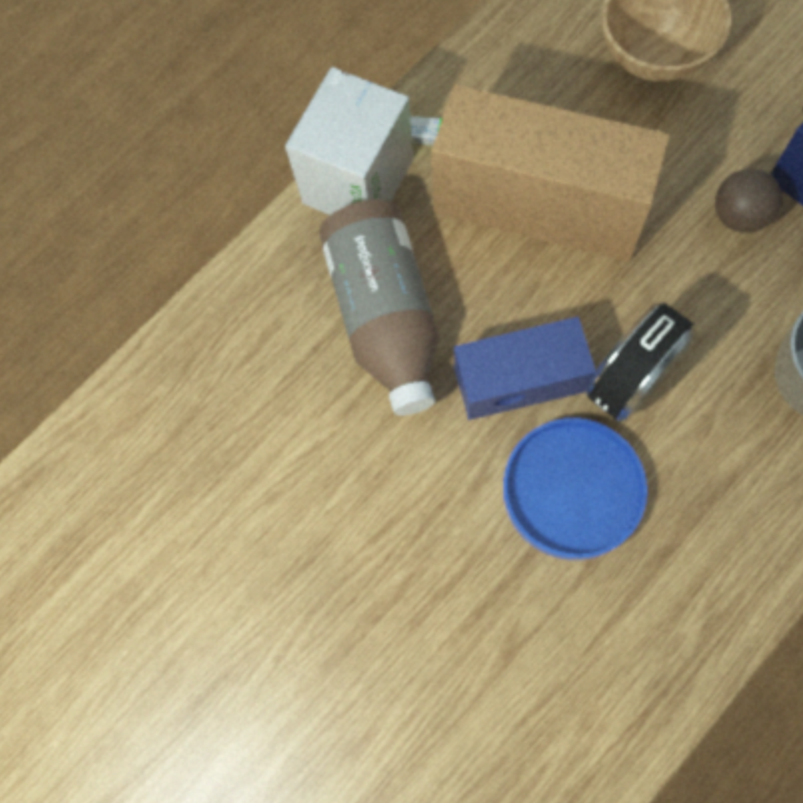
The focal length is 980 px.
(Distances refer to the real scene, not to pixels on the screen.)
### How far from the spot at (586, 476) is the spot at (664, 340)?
Approx. 0.118 m.

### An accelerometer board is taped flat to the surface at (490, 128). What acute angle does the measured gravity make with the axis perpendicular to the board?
Approx. 0 degrees.

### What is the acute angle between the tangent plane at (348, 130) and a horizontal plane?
Approx. 0 degrees.

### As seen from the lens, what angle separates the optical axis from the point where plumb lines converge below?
Approx. 17 degrees.

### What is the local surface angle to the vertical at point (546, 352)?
Approx. 90 degrees.

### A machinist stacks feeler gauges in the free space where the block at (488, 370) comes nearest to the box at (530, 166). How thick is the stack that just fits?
Approx. 0.073 m.

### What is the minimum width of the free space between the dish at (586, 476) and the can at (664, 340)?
Approx. 0.009 m.

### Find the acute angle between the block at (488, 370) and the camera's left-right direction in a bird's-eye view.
Approx. 13 degrees.

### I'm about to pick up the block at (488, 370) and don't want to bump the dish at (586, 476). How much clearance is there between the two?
Approx. 0.019 m.

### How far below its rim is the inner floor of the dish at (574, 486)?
Approx. 0.012 m.

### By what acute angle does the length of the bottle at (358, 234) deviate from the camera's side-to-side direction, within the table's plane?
Approx. 74 degrees.

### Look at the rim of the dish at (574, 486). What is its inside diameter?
Approx. 0.095 m.

